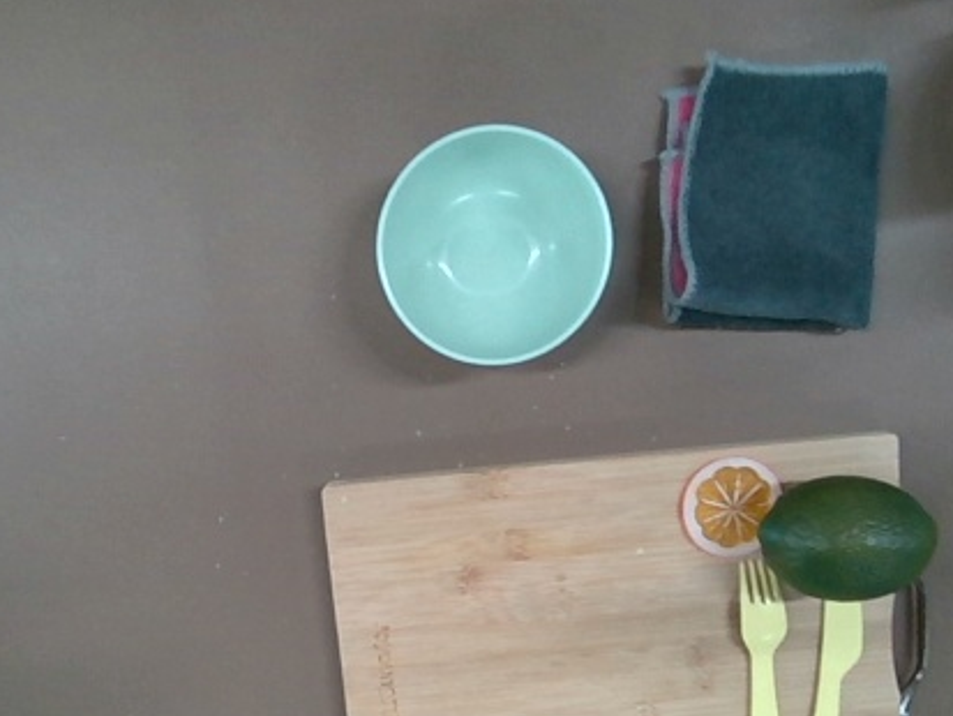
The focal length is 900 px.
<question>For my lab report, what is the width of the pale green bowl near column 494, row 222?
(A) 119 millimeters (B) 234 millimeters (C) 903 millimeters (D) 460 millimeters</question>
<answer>(A) 119 millimeters</answer>
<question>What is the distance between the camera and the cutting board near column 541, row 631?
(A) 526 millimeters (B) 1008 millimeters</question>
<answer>(A) 526 millimeters</answer>
